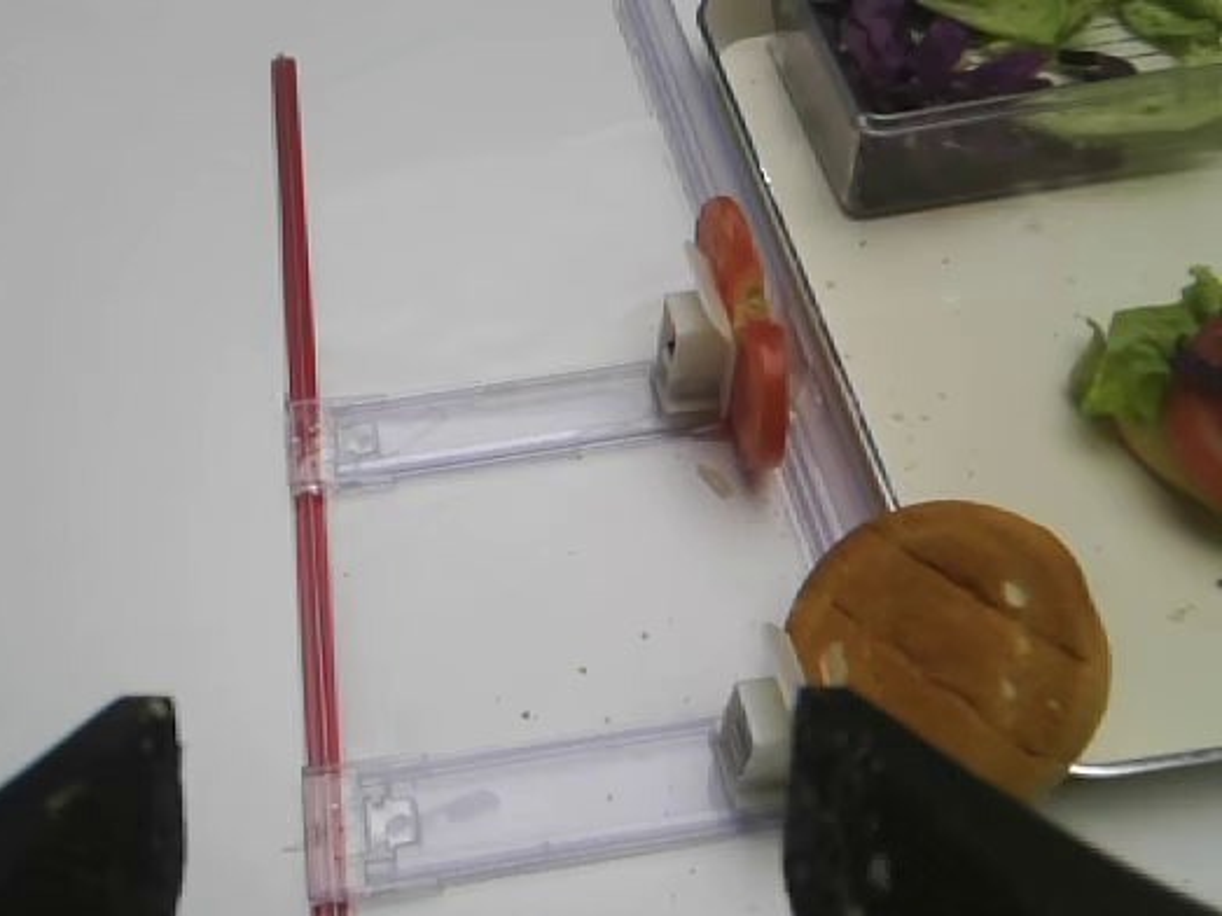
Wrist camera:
Input: Measure the tomato slice at <762, 386> for me, longest side. Report lengths in millimetres. Digits only.
Output: 47
Input: the depth at the tomato slice at <762, 386> in millimetres? Digits only.
Output: 345
